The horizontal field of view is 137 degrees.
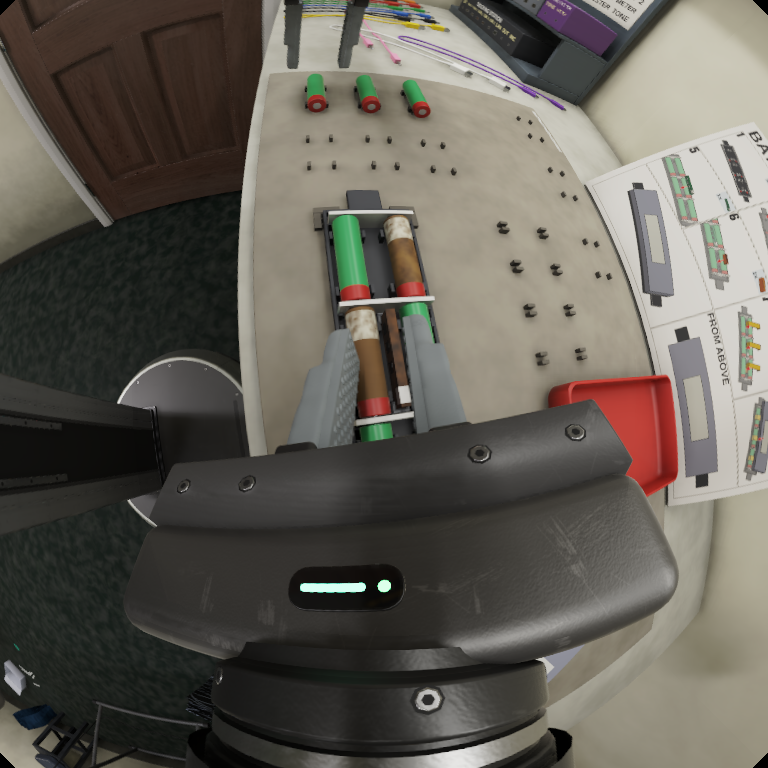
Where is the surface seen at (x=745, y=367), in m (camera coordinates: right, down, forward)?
(0.389, -0.018, 0.185)

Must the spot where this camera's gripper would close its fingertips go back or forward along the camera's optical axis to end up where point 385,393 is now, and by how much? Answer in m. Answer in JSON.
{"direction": "forward", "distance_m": 0.032}

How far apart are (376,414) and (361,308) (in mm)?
63

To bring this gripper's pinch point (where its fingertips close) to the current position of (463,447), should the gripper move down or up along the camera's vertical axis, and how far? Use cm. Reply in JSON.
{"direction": "down", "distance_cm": 3.3}

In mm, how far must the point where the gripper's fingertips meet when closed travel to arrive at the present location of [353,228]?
95

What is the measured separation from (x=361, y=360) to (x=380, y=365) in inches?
0.45

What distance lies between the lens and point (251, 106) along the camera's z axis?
0.71m

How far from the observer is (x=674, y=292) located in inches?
9.72

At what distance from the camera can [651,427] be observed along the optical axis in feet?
0.82

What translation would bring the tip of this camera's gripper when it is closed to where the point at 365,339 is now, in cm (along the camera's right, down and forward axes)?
(-0.9, -0.5, 3.2)

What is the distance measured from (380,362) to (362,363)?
0.036ft

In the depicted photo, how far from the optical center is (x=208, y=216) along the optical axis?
106.8 centimetres

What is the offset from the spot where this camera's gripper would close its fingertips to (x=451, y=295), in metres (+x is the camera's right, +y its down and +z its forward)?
(0.051, -0.044, 0.073)

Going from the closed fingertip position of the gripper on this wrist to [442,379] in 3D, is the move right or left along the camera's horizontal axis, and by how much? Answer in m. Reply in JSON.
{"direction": "right", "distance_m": 0.020}

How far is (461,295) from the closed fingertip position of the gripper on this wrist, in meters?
0.11

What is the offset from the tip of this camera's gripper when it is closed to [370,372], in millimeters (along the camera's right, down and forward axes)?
(-6, 14, 29)

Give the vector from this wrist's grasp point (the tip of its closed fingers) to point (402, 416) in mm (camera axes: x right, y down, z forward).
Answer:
(12, 39, 29)

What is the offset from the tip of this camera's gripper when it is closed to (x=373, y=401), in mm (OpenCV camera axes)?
(-4, 31, 27)

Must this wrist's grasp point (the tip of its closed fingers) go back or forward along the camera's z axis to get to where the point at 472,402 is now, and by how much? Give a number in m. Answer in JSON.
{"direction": "forward", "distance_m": 0.063}

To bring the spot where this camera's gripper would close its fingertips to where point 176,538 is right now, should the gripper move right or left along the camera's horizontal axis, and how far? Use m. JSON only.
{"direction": "left", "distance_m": 0.044}
